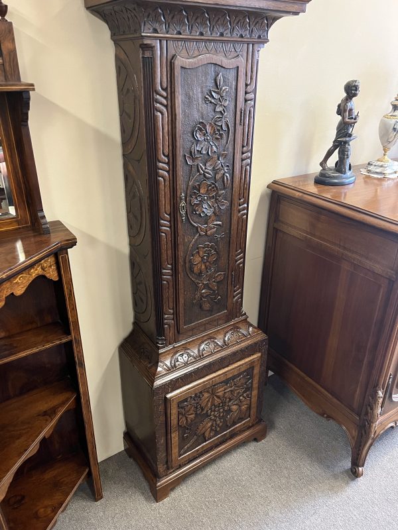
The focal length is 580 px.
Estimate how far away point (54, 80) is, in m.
1.637
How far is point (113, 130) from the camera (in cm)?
176.0
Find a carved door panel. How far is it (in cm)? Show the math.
Pixel: (206, 185)
Edge pixels: (202, 328), (210, 54)
Apparent size = sqrt((210 - 202)^2 + (328 - 54)^2) = 274 px
Real size ≈ 83.0 cm
Depth = focal length * real size / apparent size = 580 * 83.0 / 274 = 175.7 cm
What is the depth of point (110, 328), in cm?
203.0
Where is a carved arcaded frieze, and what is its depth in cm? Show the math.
Pixel: (205, 348)
Edge pixels: (158, 368), (254, 327)
Apparent size = sqrt((254 - 158)^2 + (368 - 327)^2) = 104 px
Real size ≈ 35.3 cm
Depth = focal length * real size / apparent size = 580 * 35.3 / 104 = 196.9 cm
